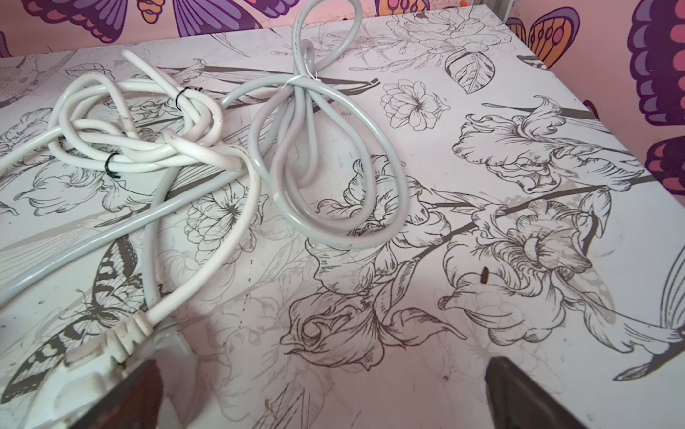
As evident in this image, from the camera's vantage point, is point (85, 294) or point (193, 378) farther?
point (85, 294)

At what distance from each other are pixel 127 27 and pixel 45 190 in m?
0.230

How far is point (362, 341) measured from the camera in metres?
0.182

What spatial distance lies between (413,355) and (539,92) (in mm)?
266

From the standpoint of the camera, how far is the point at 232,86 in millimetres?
306

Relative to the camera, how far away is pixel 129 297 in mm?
189

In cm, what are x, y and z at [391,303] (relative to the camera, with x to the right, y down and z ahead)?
(2.7, 4.7, 19.4)

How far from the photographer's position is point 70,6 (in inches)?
12.97

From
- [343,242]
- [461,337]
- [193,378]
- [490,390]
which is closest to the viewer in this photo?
[490,390]

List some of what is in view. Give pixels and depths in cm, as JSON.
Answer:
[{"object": "white plug", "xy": [99, 348], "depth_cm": 14.5}]

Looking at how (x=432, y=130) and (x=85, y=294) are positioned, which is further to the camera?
(x=432, y=130)

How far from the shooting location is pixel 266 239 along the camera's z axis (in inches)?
8.38

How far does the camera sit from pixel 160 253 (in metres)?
0.204

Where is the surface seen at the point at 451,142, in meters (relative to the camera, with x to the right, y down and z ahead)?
(0.087, -0.056, 0.270)

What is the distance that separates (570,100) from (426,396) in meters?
0.286

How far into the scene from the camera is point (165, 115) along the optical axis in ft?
0.895

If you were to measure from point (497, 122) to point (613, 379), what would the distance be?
18.5 centimetres

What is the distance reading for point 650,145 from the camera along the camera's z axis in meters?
0.273
